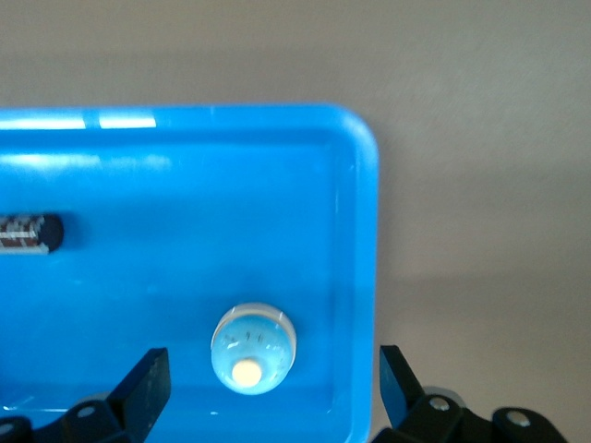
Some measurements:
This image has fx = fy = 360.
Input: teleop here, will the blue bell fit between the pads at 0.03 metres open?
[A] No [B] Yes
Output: [A]
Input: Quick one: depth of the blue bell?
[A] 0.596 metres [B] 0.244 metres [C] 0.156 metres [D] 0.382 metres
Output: [B]
